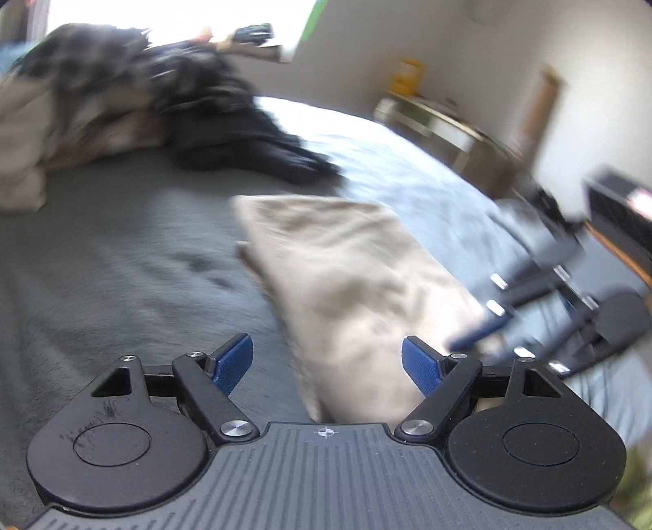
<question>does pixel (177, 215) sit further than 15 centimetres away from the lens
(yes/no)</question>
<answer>yes</answer>
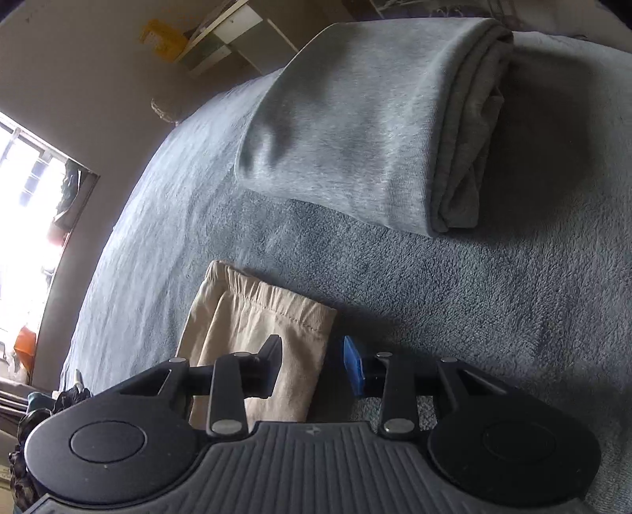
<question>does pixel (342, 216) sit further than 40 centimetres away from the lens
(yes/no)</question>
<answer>no</answer>
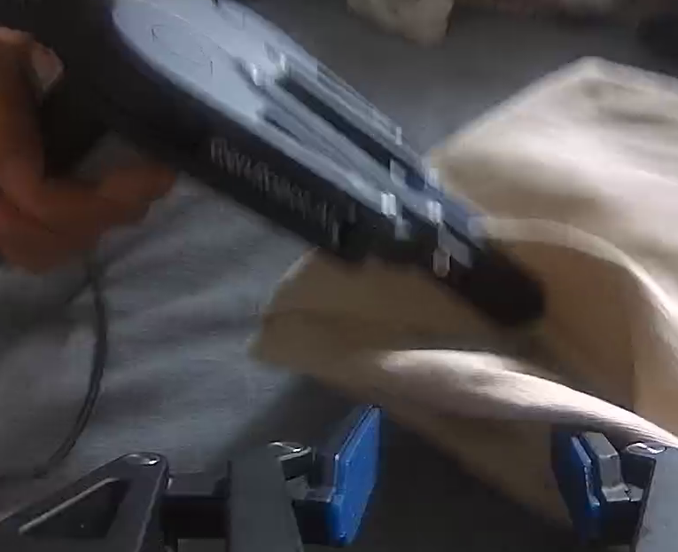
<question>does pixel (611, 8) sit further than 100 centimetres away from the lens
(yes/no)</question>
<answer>no</answer>
